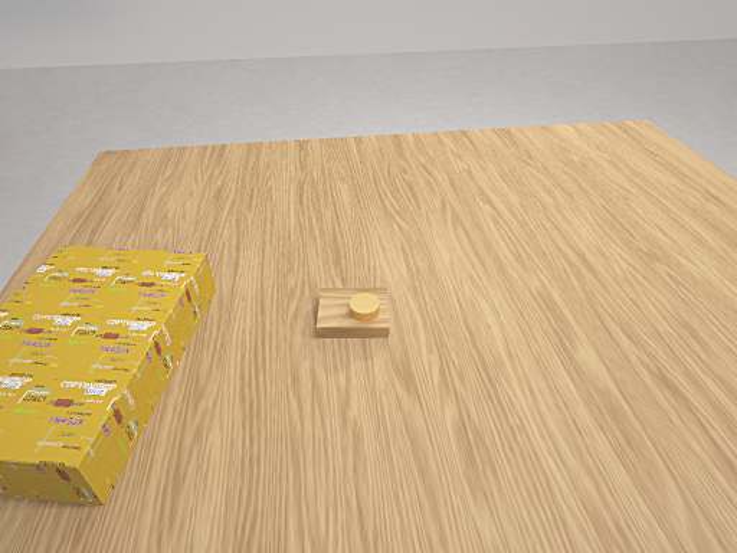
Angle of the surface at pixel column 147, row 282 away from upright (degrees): 90 degrees
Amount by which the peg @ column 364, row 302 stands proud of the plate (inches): 0.4 inches
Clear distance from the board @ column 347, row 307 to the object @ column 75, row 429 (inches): 4.3 inches
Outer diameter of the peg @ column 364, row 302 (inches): 1.1 inches
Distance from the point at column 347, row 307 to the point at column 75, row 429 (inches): 9.1 inches
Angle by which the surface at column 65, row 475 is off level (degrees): 90 degrees
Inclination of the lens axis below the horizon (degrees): 39 degrees
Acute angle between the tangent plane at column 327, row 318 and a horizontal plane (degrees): 0 degrees
